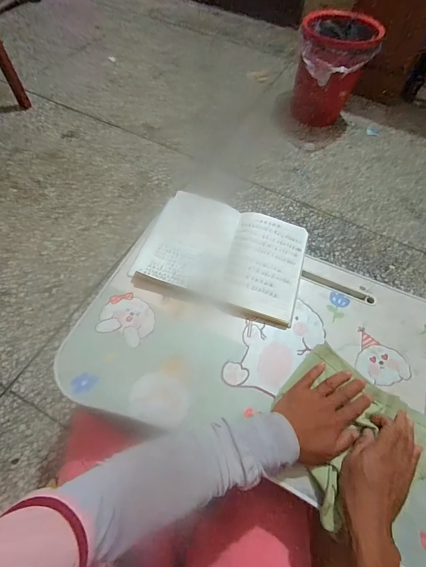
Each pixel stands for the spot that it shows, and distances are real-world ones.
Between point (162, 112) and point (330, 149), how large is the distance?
2.050 ft

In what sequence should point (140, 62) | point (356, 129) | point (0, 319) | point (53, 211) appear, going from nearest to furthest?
point (0, 319)
point (53, 211)
point (356, 129)
point (140, 62)

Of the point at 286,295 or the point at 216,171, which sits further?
the point at 216,171

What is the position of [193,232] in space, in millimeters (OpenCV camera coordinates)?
(-35, -93, 538)

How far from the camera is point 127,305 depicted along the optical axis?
0.486 m

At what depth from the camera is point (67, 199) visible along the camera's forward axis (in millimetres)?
891

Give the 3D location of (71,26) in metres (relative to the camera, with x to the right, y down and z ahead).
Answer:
(-0.618, -1.123, 1.295)

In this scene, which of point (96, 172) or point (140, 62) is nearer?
point (96, 172)

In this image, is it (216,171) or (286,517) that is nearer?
(286,517)

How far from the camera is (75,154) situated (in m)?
0.992

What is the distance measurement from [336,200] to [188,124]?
0.584 meters

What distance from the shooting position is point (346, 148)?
3.462ft

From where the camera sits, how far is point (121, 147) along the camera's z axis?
1.008 metres

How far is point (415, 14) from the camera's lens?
979 mm

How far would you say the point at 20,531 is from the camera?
8.23 inches

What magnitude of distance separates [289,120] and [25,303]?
1.037m

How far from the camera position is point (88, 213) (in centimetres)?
87.8

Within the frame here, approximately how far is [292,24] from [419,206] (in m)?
1.028

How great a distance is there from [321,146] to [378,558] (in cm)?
108.7

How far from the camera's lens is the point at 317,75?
36.51 inches

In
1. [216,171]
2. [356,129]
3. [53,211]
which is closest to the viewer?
[53,211]

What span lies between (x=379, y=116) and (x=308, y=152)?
1.265ft

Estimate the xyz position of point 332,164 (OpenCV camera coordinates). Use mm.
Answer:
(407, -407, 1013)
